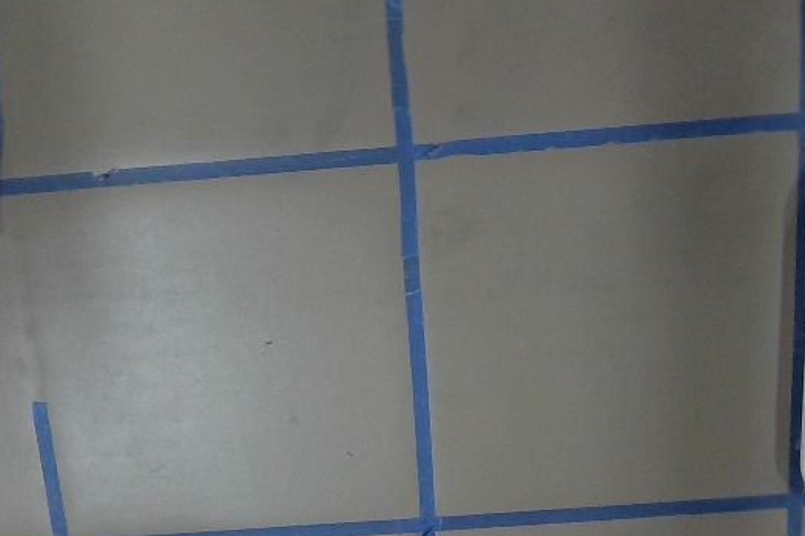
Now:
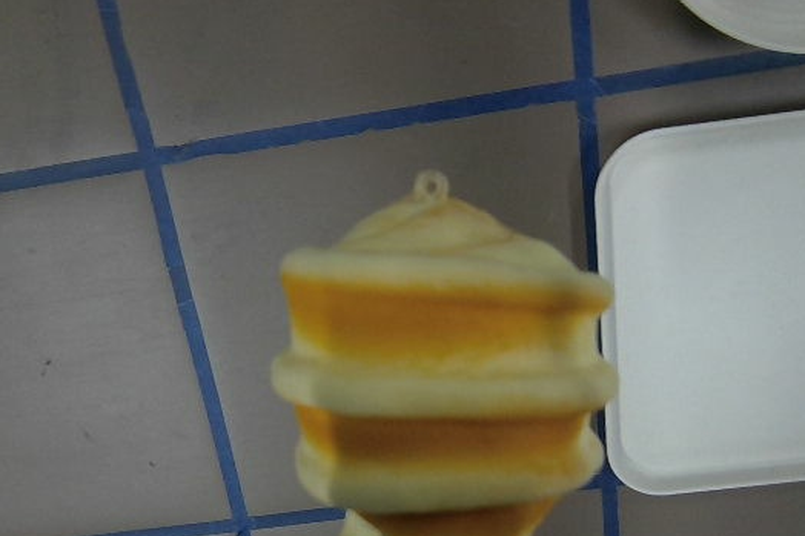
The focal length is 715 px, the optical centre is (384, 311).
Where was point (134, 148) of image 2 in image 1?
[393, 143]
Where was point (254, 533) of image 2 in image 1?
[439, 535]
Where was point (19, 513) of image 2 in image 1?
[206, 498]
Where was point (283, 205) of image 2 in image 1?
[521, 206]
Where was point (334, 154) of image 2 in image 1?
[575, 162]
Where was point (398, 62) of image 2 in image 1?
[644, 84]
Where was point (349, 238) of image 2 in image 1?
moved
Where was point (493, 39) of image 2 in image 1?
[731, 71]
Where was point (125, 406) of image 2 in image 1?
[335, 392]
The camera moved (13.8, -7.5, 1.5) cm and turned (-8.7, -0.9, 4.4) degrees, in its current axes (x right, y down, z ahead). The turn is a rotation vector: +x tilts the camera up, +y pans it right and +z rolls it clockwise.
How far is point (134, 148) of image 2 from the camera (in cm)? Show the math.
Match in image 1: (393, 143)
Lens distortion: small
Corrected for the turn = (393, 143) rotated by (8.7, 0.9, -4.4) degrees = (387, 23)
Disparity in x = 387 - 134 = 253 px
Pixels from centre = 387 - 384 = 3 px
Depth = (focal length * move right - pixels from centre * move ahead) / disparity = (715 * 13.8 - 3 * 1.5) / 253 = (9867 - 4.5) / 253 = 9862.5 / 253 = 39.0 cm
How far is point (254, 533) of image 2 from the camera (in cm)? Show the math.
Match in image 1: (439, 535)
Lens distortion: small
Corrected for the turn = (439, 535) rotated by (8.7, 0.9, -4.4) degrees = (461, 416)
Disparity in x = 461 - 254 = 207 px
Pixels from centre = 461 - 384 = 77 px
Depth = (focal length * move right - pixels from centre * move ahead) / disparity = (715 * 13.8 - 77 * 1.5) / 207 = (9867 - 115.5) / 207 = 9751.5 / 207 = 47.1 cm
